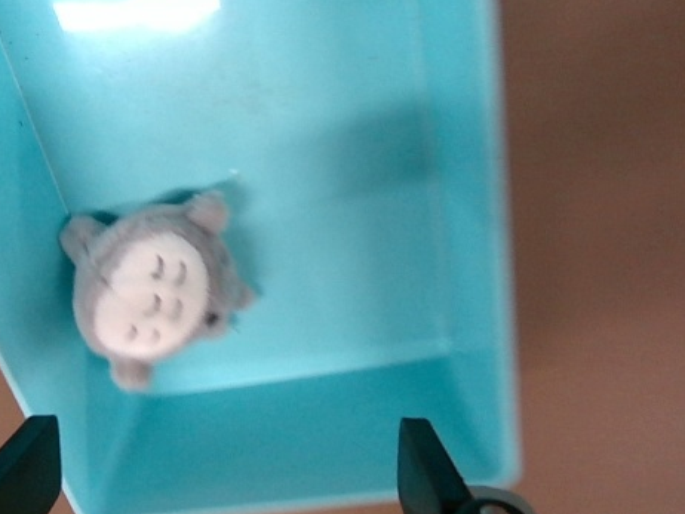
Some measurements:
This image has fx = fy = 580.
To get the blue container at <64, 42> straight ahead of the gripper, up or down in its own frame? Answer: It's up in the gripper's frame.
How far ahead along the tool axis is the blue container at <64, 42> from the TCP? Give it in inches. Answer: 6.4 in.
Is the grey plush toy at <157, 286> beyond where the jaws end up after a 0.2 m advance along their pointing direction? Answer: No
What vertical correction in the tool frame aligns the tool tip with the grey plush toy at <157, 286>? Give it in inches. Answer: It's 0.9 in up in the gripper's frame.
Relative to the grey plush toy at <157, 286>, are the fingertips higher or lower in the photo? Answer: The fingertips are lower in the photo.
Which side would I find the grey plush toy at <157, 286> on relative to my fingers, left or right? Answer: Left, I think.
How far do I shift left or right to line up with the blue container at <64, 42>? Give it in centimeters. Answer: Should be 10.0 cm to the left.
